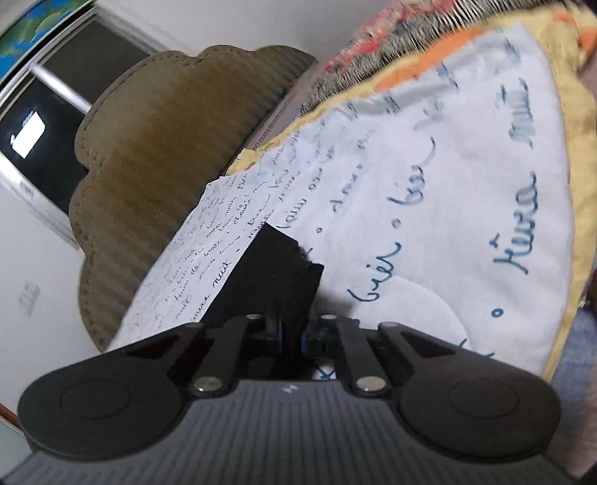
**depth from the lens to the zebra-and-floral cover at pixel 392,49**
Looks like 419 mm.

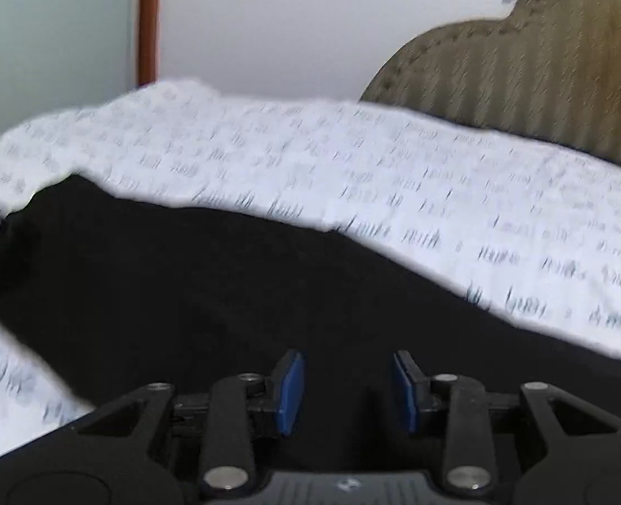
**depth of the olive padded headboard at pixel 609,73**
Looks like 859 mm.

